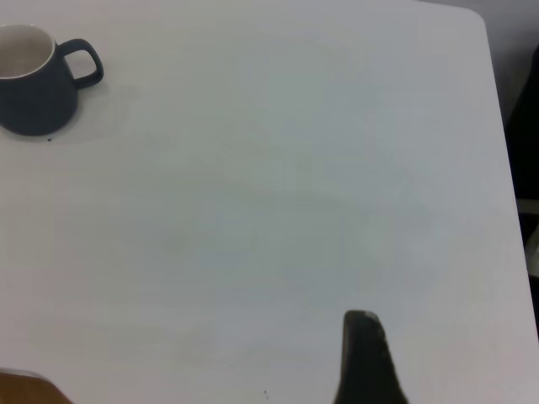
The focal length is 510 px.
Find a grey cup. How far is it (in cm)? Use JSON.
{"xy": [34, 79], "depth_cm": 48.7}
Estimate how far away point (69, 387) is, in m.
0.435
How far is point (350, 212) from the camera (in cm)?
54.2
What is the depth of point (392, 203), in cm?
55.2
